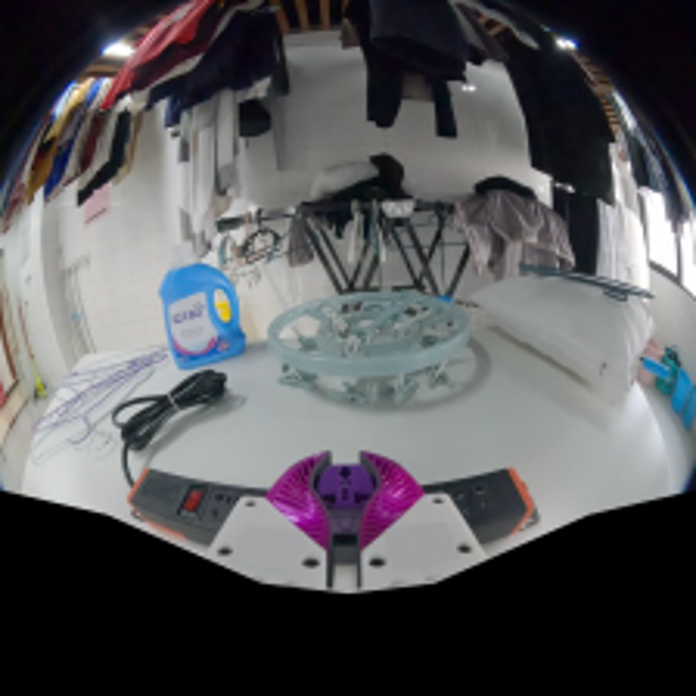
[request] which is deeper the point at 138,274 or the point at 498,163
[reply] The point at 138,274.
[request] From the camera, how far is the point at 408,324? Round it.
[reply] Approx. 45 cm.
[request] Could you estimate how far the point at 542,436 is from the camera? Round it.
[reply] Approx. 24 cm.
